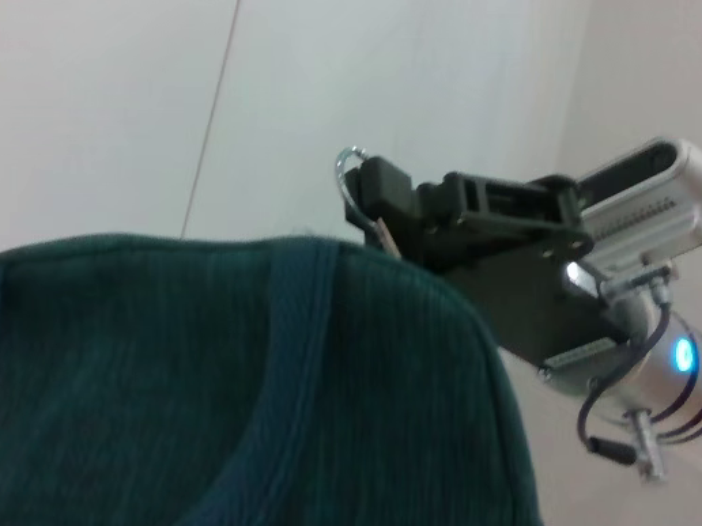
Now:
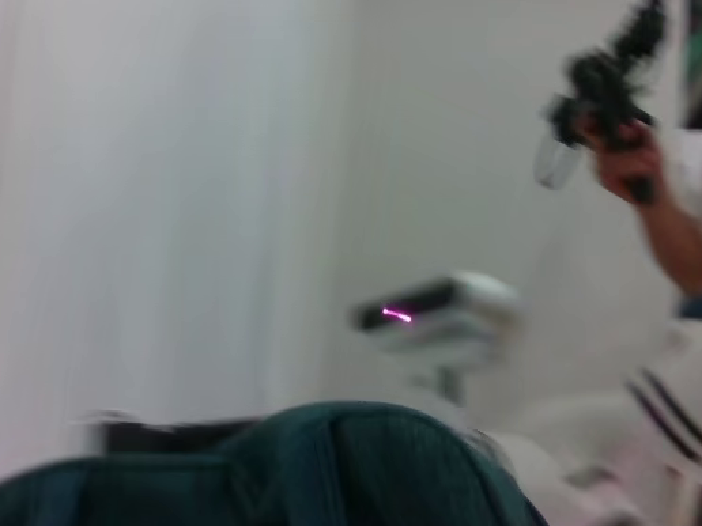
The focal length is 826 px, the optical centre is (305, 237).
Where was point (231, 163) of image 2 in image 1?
[431, 110]
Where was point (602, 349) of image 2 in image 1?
out of view
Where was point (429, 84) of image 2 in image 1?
[655, 47]
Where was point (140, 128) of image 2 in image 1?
[343, 60]
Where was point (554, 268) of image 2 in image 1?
out of view
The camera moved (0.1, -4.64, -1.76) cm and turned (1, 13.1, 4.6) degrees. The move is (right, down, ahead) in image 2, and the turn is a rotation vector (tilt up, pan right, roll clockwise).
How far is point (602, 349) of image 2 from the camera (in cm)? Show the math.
In image 1: out of view, so can't triangulate
Estimated depth ≈ 138.1 cm
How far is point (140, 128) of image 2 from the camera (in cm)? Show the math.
In image 1: (343, 60)
Lens distortion: small
With the camera's turn undone = (343, 60) rotated by (-1, -13.1, -4.6) degrees = (139, 77)
Shift in y = 77 - 128 = -51 px
Pixels from centre = 77 - 237 = -160 px
Depth = (focal length * move down - pixels from centre * move ahead) / shift = (826 * (-4.64) - (-160) * (-1.76)) / (-51) = (-3832.64 - 281.6) / (-51) = -4114.24 / (-51) = 80.7 cm
